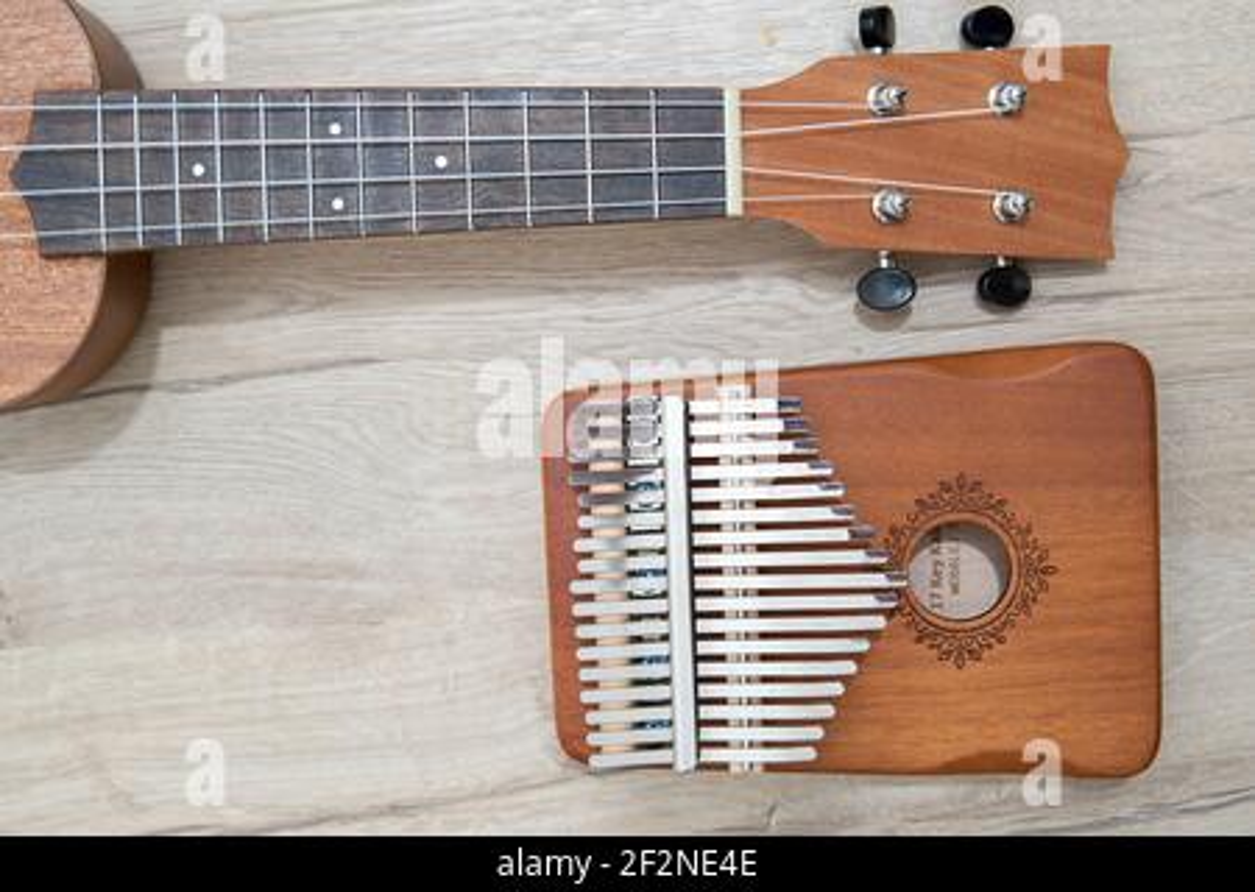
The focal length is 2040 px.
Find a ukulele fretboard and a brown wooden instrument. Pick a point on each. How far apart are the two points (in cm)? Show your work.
Ukulele fretboard: pixel (366, 163), depth: about 58.5 cm
Brown wooden instrument: pixel (846, 606), depth: about 58.3 cm
Difference in the image plane: about 18.7 cm
Depth difference = 58.5 - 58.3 = 0.2 cm
Straight-line distance = sqrt(difference in the image plane^2 + depth difference^2) = sqrt(18.7^2 + 0.2^2) = 18.7 cm
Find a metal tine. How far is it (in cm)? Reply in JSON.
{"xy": [801, 581], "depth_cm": 58.1}
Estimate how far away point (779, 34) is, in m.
0.620
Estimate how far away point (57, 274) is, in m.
0.586
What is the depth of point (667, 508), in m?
0.580
